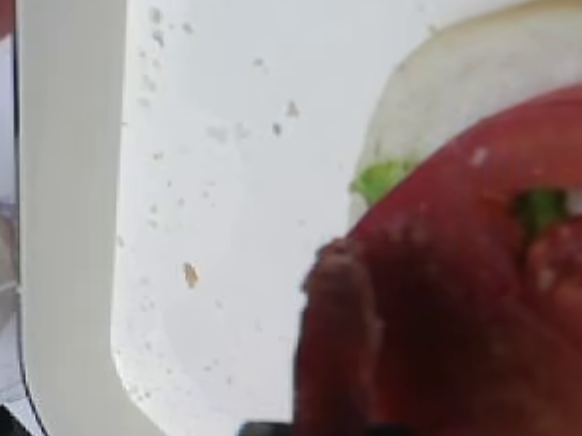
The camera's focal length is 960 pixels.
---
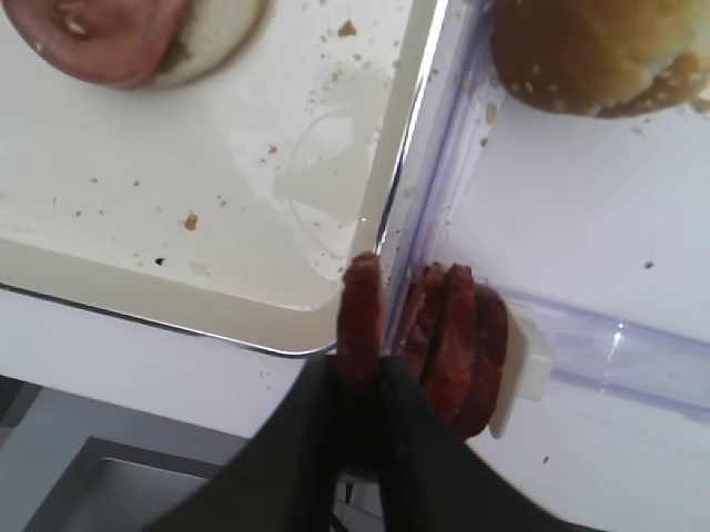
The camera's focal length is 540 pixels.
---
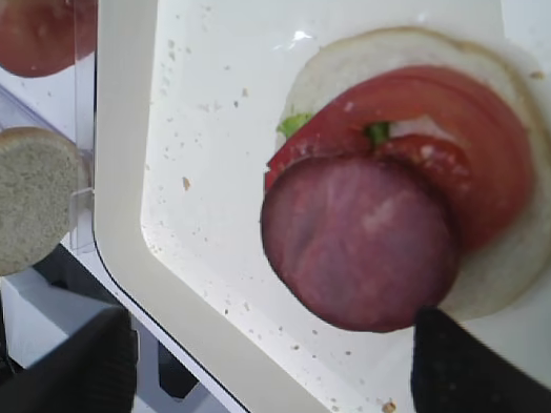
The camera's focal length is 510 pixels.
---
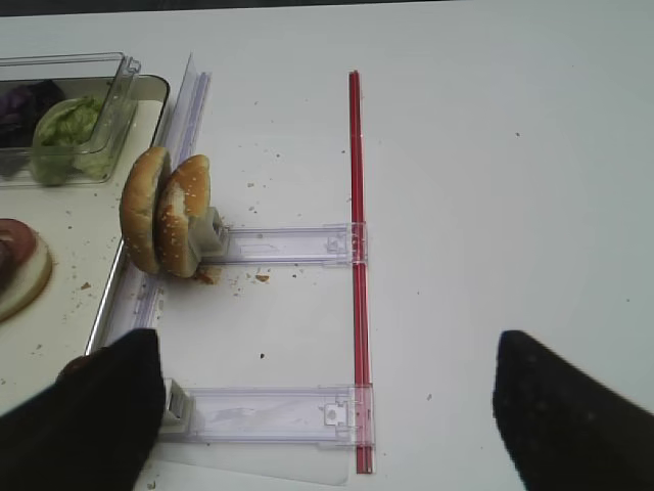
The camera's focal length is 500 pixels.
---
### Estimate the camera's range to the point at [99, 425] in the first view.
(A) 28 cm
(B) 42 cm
(A)

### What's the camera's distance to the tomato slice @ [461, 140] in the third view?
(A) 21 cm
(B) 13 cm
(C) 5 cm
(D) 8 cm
(B)

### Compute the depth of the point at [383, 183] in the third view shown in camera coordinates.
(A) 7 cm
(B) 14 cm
(B)

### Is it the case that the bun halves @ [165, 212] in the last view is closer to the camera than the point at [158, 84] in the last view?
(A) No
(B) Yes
(B)

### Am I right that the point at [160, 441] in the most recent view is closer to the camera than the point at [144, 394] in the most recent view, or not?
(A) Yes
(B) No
(B)

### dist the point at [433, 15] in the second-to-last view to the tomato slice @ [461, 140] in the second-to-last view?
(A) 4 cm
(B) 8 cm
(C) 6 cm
(A)

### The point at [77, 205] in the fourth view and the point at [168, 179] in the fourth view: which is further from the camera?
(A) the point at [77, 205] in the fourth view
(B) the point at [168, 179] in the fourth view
(A)

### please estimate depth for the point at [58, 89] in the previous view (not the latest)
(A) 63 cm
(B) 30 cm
(B)

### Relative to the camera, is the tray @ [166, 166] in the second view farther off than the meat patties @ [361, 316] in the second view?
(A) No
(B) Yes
(B)

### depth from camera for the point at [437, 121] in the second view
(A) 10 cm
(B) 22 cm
(B)

